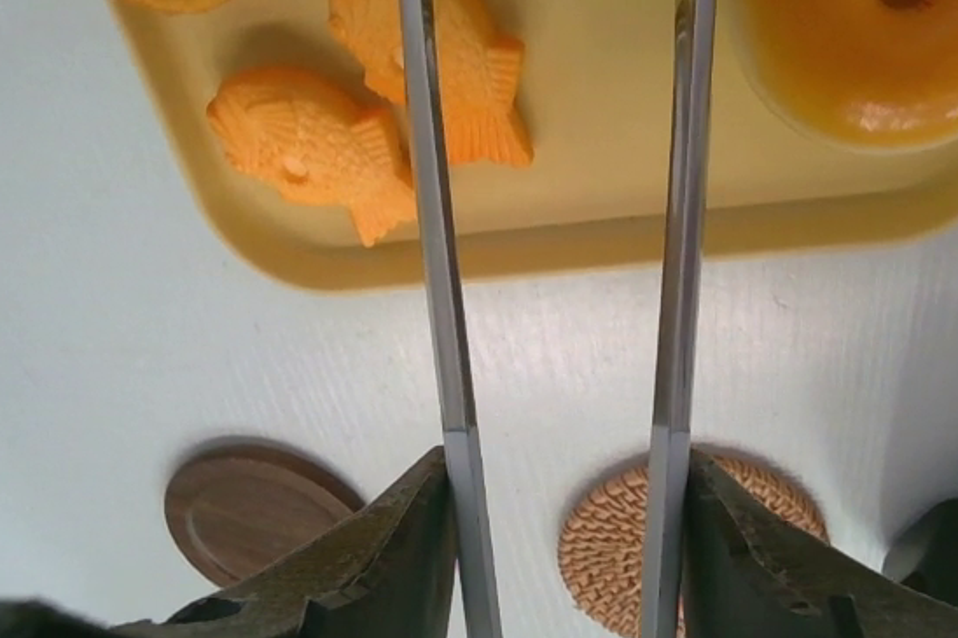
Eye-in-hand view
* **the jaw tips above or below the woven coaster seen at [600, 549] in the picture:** above
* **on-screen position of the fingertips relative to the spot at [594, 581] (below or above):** above
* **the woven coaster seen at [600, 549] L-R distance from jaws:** right by 1.0 cm
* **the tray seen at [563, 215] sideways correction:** left by 0.2 cm
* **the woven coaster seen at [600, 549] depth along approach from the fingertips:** 4.3 cm
